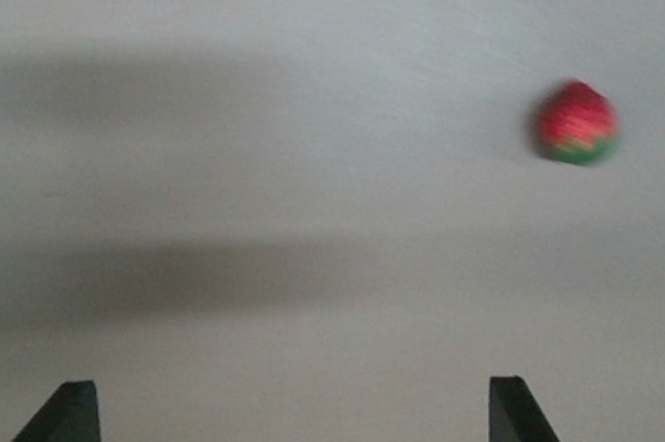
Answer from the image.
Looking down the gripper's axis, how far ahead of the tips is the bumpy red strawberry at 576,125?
That'd be 127 millimetres.

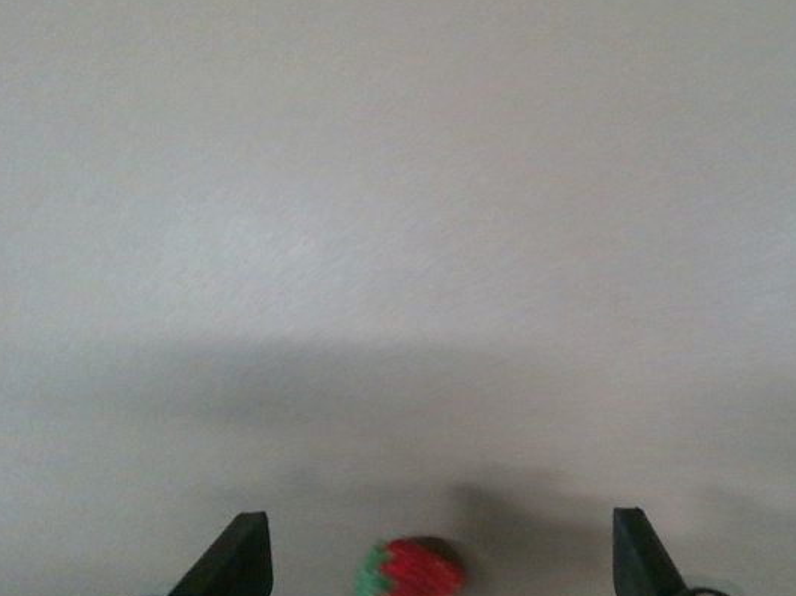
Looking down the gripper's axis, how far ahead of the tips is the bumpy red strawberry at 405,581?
That'd be 32 millimetres.

